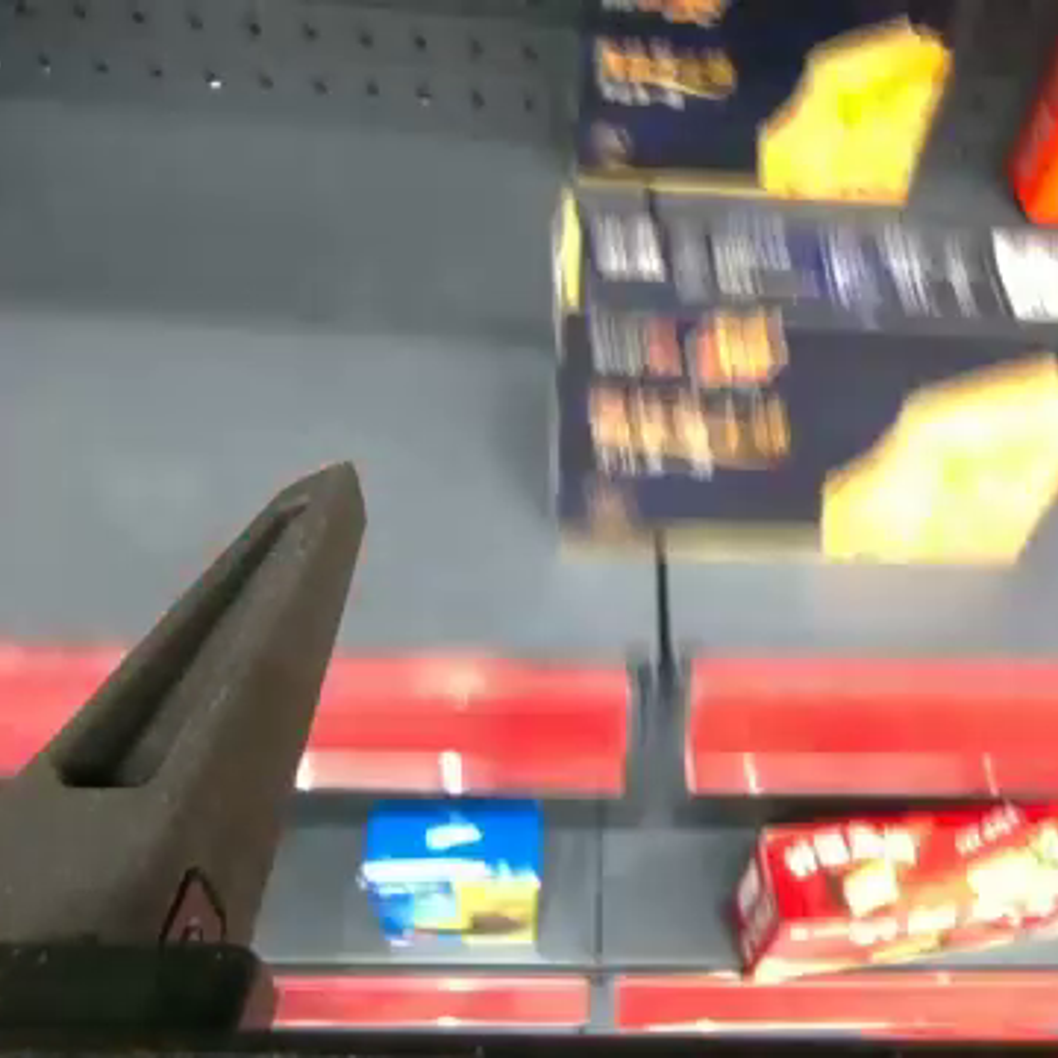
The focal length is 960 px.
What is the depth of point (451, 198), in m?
0.422
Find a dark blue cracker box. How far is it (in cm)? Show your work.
Location: (454, 850)
Endpoints: (360, 872), (539, 872)
Span in the image = 539 - 360 = 179 px
Actual span ≈ 9.9 cm
Distance from the camera = focal length * actual span / span in the image = 960 * 9.9 / 179 = 53.1 cm
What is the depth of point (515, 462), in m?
0.337
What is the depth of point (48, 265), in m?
0.371
